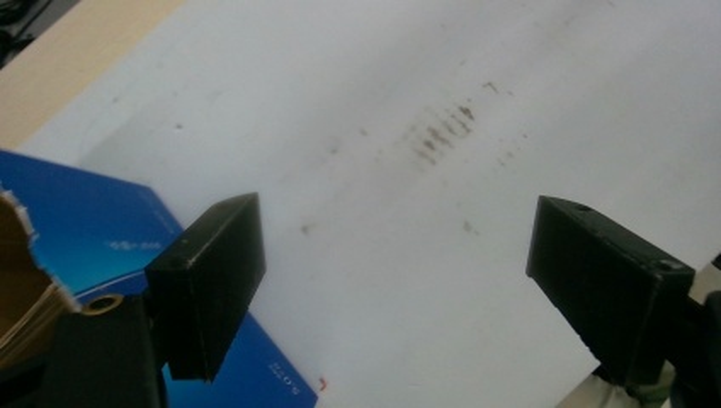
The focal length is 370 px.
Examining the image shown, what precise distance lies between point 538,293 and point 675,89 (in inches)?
8.74

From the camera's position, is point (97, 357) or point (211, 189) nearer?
point (97, 357)

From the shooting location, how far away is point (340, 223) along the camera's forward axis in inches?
13.05

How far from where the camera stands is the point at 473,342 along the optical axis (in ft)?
1.046

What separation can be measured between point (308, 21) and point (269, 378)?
0.313 m

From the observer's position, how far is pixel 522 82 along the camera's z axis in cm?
33.5

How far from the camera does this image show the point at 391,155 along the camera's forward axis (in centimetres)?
33.5

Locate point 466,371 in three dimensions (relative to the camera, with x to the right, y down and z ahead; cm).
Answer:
(9.1, 14.4, 31.7)

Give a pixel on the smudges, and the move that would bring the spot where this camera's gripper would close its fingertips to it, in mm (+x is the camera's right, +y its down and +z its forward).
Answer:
(442, 135), offset (65, -70, 221)

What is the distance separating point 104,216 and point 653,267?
0.284 meters

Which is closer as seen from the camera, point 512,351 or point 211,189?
point 512,351

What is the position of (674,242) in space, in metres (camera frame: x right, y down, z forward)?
(0.273, 0.033, 0.319)

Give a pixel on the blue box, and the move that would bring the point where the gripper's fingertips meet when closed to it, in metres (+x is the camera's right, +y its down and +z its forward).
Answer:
(94, 221), offset (-0.176, 0.003, 0.115)

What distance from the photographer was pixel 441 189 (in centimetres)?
33.1

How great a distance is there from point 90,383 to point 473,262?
30.8 centimetres

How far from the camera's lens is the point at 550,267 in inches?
3.69

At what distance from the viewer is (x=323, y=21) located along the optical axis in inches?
13.72

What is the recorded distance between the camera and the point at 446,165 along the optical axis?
33.2 centimetres
